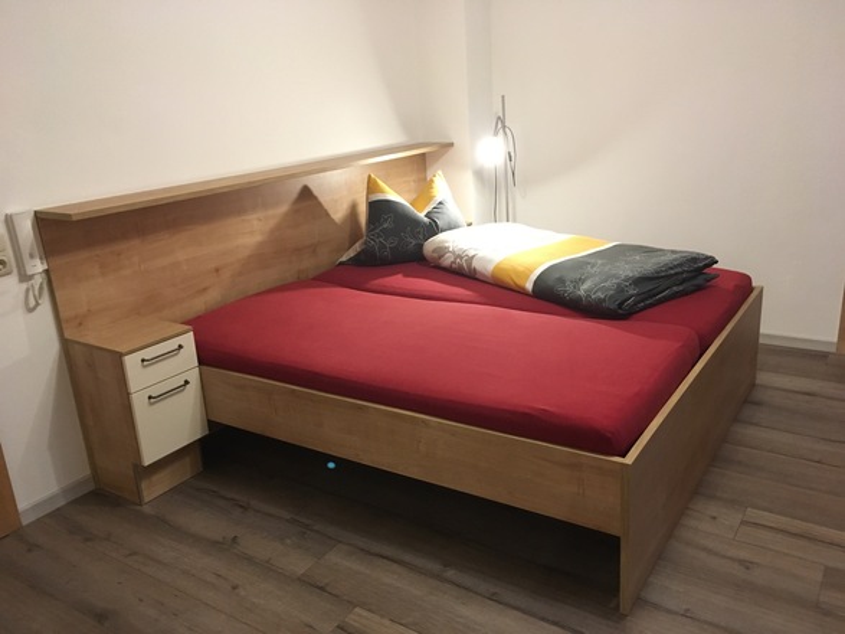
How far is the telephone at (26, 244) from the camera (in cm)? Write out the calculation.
Edges: (18, 211), (34, 276)
Actual size across the line of sight ~ 23.8 cm
Size in the image = sqrt((34 - 18)**2 + (276 - 211)**2) = 67 px
Focal length ~ 710 px
Distance = focal length * actual size / size in the image = 710 * 23.8 / 67 = 252.2 cm
